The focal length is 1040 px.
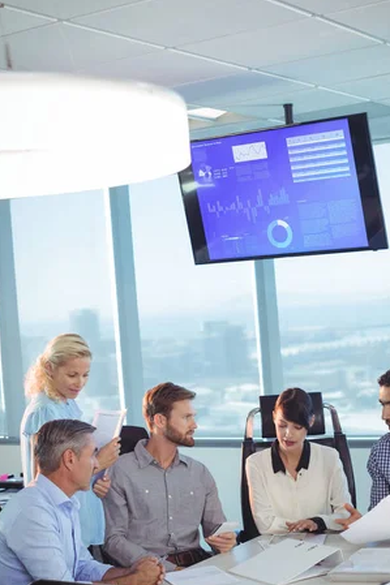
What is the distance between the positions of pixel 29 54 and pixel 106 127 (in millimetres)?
2487

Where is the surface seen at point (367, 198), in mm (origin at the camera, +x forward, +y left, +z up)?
(5268, -874, 477)

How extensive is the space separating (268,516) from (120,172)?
2.34m

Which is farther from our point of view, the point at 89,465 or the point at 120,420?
the point at 120,420

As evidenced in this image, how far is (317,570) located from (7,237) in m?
5.67

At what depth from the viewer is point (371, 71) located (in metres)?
5.33

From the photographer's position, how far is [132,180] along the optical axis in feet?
8.57

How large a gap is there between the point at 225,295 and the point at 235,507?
1621 millimetres

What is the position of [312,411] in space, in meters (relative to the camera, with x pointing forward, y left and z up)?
(4.66, -0.53, -0.54)

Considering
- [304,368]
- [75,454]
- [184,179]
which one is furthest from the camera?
[304,368]

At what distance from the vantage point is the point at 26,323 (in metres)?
8.79

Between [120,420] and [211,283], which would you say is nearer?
[120,420]

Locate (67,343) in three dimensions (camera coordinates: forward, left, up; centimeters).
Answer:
(489, 60, -24)

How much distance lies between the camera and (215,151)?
569cm

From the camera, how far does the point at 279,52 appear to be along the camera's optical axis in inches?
188

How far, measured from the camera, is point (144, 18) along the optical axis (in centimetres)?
404

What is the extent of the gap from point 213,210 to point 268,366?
2.35 m

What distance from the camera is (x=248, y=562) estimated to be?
3859mm

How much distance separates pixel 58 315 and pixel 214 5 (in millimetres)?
4998

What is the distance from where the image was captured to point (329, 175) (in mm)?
5346

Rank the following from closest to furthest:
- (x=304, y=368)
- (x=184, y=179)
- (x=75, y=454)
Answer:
1. (x=75, y=454)
2. (x=184, y=179)
3. (x=304, y=368)

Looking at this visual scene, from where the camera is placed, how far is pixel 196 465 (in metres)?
4.50

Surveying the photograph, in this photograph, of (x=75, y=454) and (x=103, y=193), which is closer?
(x=75, y=454)
